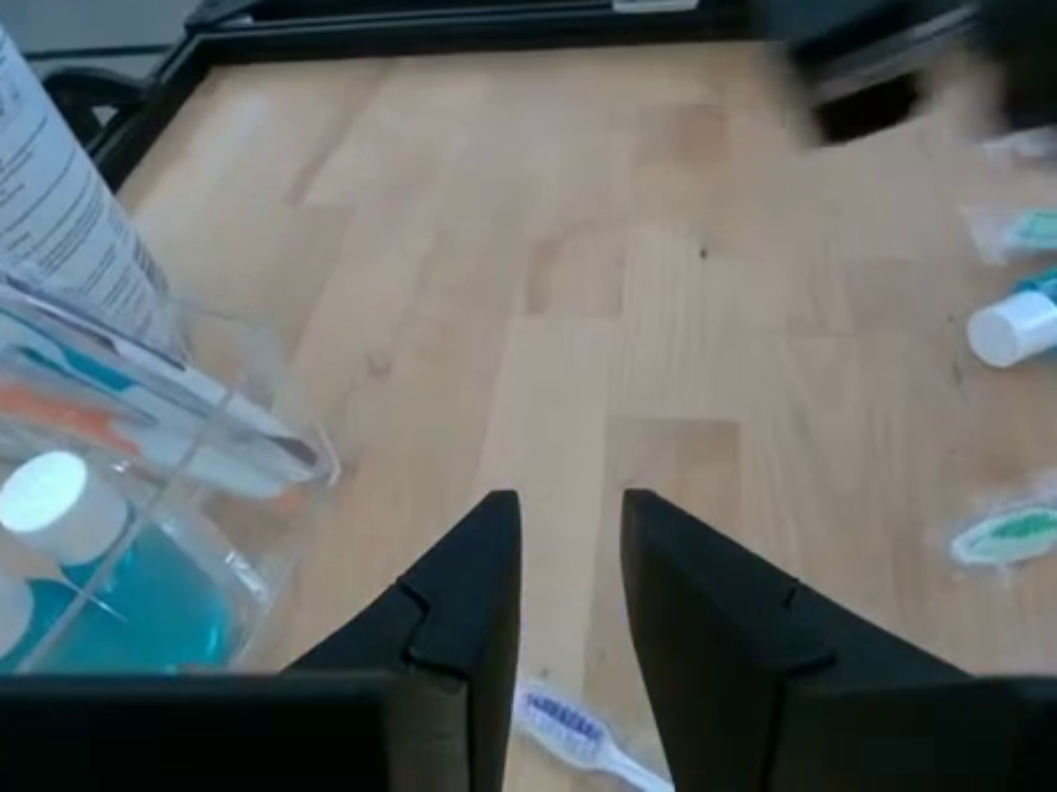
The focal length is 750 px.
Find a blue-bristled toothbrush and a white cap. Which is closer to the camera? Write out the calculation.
Blue-bristled toothbrush: pixel (569, 733), depth ≈ 20.3 cm
White cap: pixel (1014, 330), depth ≈ 26.2 cm
Depths: 20.3 < 26.2
Answer: blue-bristled toothbrush
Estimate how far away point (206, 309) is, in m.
0.36
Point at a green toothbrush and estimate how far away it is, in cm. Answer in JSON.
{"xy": [1021, 535], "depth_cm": 22.3}
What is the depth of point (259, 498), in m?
0.28
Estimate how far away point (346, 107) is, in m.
0.46
